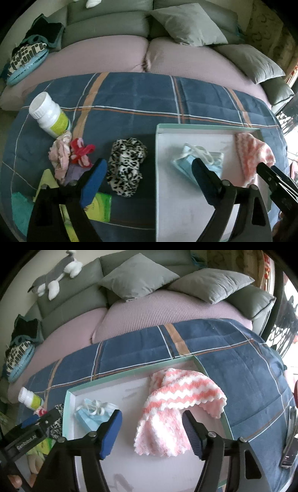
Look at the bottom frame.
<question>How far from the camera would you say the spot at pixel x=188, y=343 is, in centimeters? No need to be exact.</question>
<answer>around 26 centimeters</answer>
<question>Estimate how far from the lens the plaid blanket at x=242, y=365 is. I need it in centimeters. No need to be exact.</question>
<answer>around 20 centimeters</answer>
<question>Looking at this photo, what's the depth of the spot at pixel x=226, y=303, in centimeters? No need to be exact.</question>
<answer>around 39 centimeters</answer>
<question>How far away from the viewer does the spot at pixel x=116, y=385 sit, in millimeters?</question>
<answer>around 231 millimeters</answer>
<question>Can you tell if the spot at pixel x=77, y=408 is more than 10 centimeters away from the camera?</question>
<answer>yes</answer>
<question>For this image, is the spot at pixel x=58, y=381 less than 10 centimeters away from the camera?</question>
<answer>no</answer>
